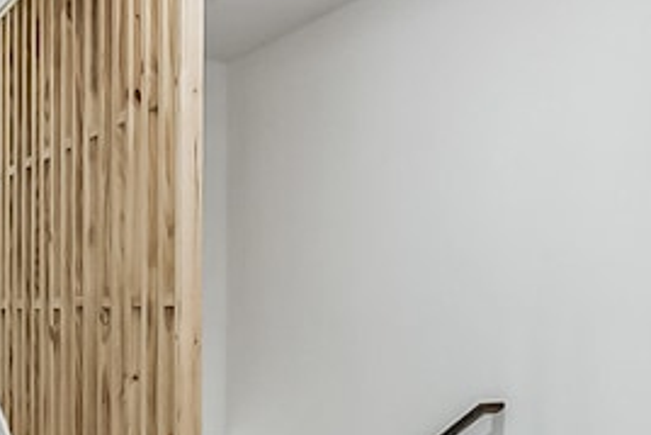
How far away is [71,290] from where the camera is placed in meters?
2.97

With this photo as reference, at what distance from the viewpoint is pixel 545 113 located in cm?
299

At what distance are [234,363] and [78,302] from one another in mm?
1856

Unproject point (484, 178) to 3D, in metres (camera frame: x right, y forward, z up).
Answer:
(0.54, 3.18, 0.13)

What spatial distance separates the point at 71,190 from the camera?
3019 mm

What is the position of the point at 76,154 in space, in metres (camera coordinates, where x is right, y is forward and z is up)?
(-0.86, 3.00, 0.22)

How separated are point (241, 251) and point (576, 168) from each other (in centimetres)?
219

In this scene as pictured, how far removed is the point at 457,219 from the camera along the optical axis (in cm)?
327

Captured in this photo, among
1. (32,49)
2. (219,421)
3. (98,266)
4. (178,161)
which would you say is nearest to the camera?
(178,161)

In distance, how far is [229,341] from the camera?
4.72 metres

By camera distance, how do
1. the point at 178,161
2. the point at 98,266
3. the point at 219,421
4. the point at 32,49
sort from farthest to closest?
the point at 219,421 > the point at 32,49 > the point at 98,266 > the point at 178,161

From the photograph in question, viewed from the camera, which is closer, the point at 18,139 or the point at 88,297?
the point at 88,297

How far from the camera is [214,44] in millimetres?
4508

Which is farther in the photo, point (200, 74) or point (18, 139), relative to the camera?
point (18, 139)

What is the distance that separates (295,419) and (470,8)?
1.99 metres

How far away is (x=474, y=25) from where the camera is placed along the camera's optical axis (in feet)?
10.8

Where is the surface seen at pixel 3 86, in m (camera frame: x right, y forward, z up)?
(-1.40, 3.80, 0.57)

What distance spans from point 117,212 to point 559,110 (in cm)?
142

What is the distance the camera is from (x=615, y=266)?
2715 millimetres

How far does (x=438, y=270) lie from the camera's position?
3.33 meters

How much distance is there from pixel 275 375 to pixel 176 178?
7.09 ft

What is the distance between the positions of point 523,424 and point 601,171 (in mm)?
834

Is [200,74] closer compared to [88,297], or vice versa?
[200,74]
